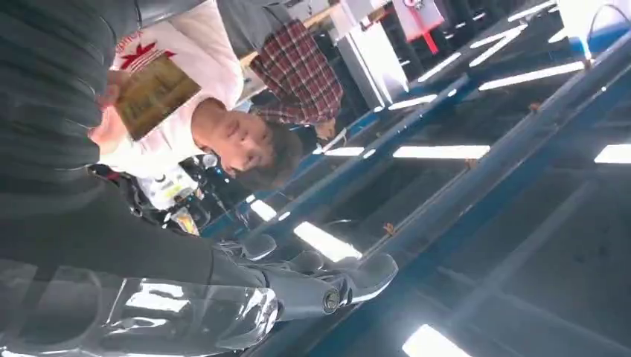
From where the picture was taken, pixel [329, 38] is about 302 centimeters away.
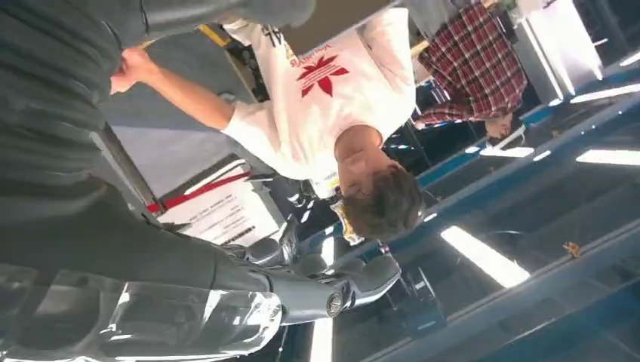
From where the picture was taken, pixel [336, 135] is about 85 centimeters away.
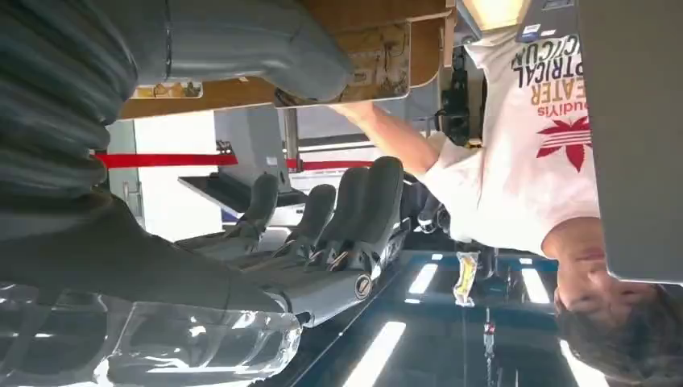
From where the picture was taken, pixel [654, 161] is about 17 centimeters away.
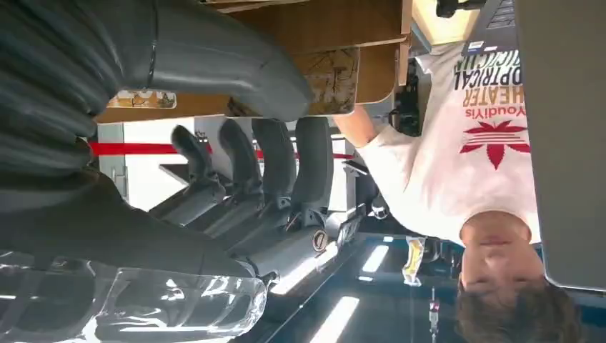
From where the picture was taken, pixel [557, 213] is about 17 centimeters away.
